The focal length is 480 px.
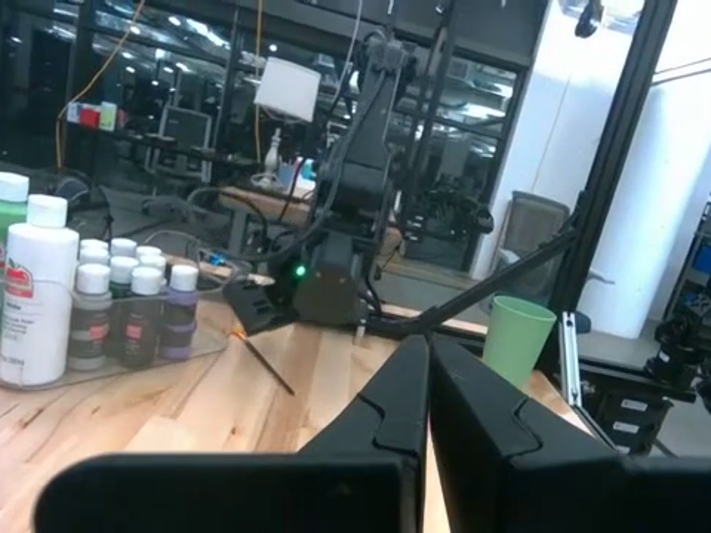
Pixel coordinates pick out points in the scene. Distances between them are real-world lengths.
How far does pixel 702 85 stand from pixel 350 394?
4190 mm

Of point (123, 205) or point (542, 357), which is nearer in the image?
point (542, 357)

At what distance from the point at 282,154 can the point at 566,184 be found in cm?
269.5

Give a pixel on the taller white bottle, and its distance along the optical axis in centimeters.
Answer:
[37,298], 41.8 centimeters

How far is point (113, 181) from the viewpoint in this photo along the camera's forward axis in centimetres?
405.2

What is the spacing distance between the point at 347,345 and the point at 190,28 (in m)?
3.955

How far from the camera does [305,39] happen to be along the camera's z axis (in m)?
3.826

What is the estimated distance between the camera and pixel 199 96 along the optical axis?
12.922ft

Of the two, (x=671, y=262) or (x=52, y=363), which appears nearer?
(x=52, y=363)

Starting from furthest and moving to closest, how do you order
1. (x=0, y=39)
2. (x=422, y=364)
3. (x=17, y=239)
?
(x=0, y=39), (x=17, y=239), (x=422, y=364)

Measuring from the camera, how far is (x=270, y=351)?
62.4 cm

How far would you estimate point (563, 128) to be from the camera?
153.16 inches

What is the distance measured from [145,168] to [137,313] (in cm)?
392.8

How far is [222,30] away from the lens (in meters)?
3.859

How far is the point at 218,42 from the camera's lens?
3872 mm

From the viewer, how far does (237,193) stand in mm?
2040

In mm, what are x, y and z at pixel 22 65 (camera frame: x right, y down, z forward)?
(-2603, -1575, 3948)

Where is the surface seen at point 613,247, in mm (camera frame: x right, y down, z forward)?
(2071, -148, 3686)
